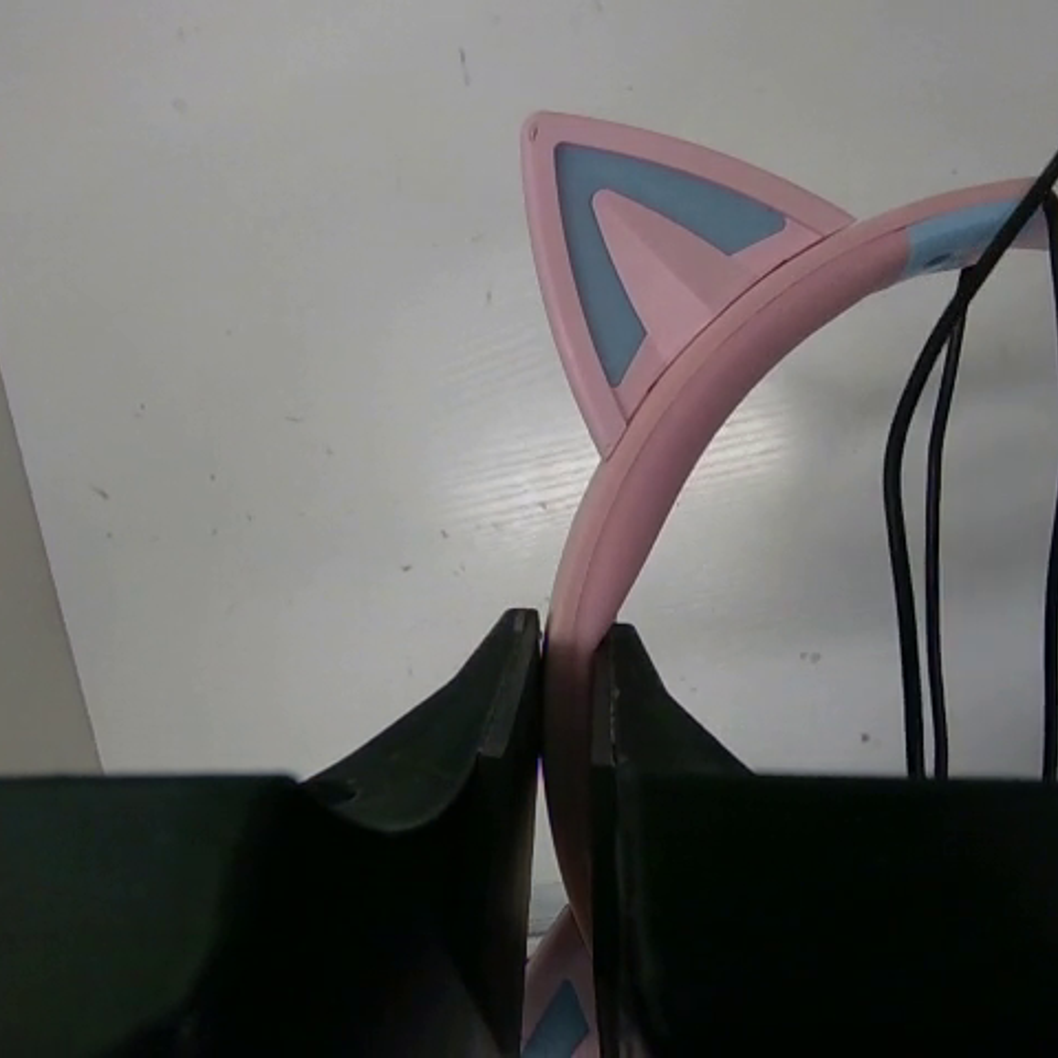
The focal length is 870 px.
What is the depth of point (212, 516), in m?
0.438
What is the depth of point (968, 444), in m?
0.339
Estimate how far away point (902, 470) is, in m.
0.344
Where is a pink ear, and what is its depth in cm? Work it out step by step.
Position in the image: (653, 230)
Opposite edges: (527, 125), (711, 319)
Span in the image = √((711 − 527)² + (319 − 125)²) = 267 px
Physical span ≈ 4.1 cm
Distance = focal length × physical span ÷ span in the image = 870 × 4.1 ÷ 267 = 13.4 cm
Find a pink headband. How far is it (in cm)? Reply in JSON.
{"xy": [721, 314], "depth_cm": 12.9}
